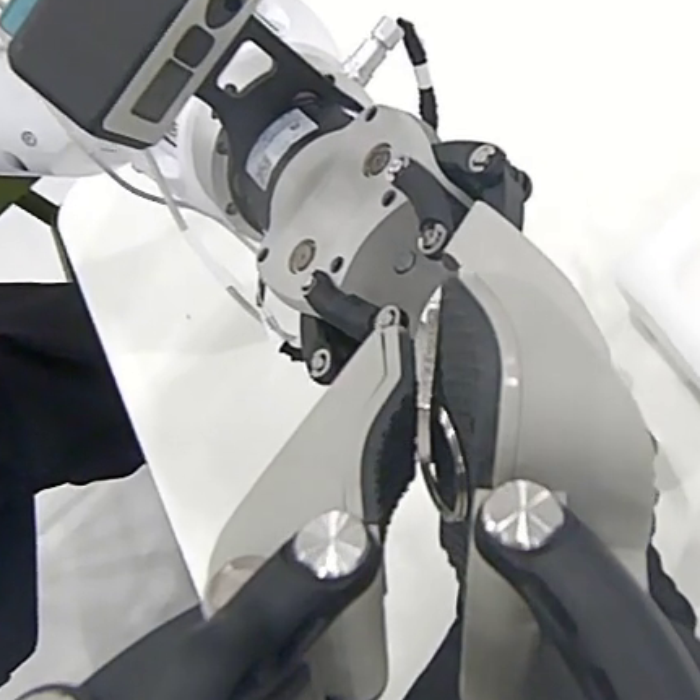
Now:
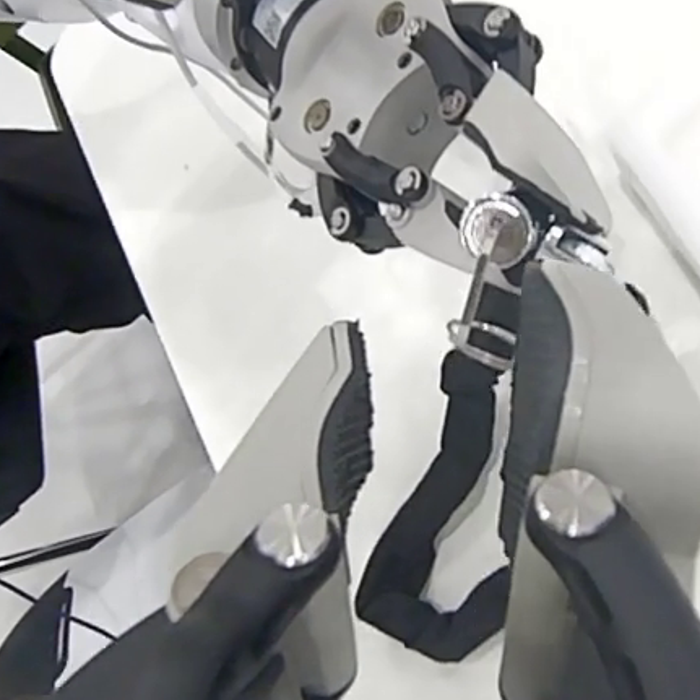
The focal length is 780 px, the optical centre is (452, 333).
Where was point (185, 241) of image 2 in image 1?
[185, 386]
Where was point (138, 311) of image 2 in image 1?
[138, 460]
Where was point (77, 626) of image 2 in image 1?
out of view
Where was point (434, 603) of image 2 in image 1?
out of view
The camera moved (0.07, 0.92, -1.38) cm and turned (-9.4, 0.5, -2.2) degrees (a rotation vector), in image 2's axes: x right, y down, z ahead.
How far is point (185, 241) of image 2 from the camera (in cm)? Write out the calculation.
Same point in image 1: (185, 386)
Lens distortion: small
With the camera's turn undone = (185, 386) rotated by (9.4, -0.5, 2.2) degrees = (177, 247)
Disparity in x = 177 - 185 = -8 px, too small to triangulate
Depth by eye ≈ 49.9 cm
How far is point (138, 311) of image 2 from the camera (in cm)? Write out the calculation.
Same point in image 1: (138, 460)
Lens distortion: small
With the camera's turn undone = (138, 460) rotated by (9.4, -0.5, 2.2) degrees = (132, 319)
Disparity in y = 319 - 311 = 8 px, too small to triangulate
Depth by eye ≈ 72.7 cm
